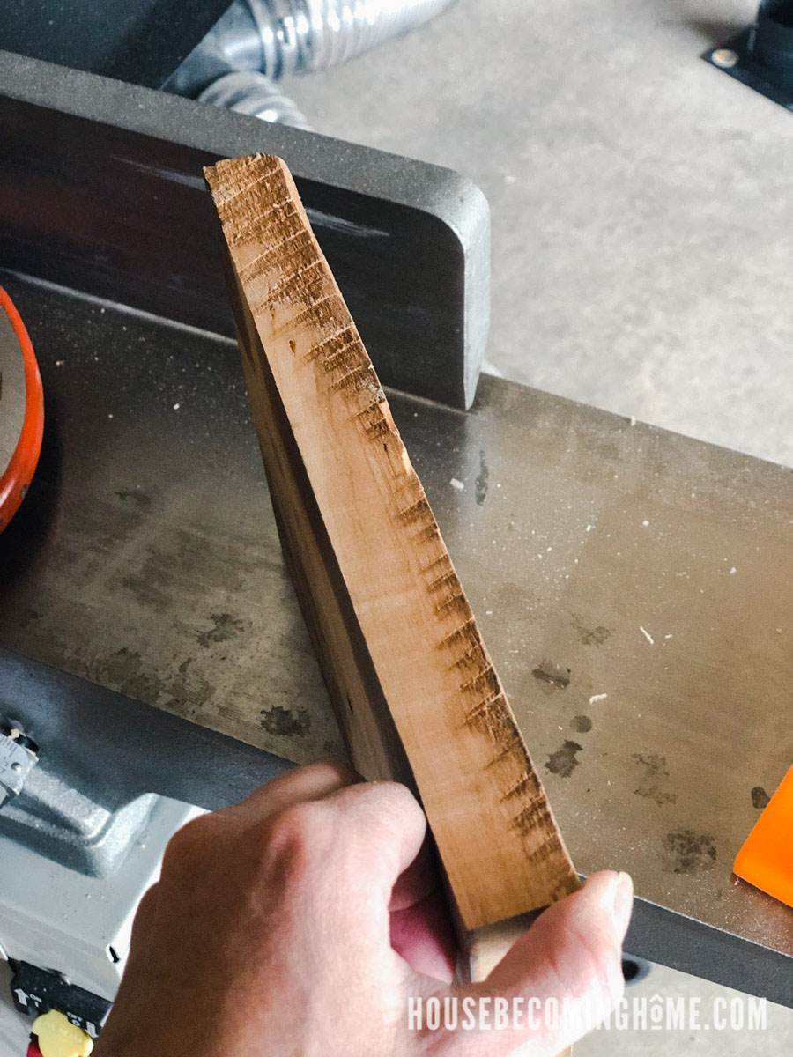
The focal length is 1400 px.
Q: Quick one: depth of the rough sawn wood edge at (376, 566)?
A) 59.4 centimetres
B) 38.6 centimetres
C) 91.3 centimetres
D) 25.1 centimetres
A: B
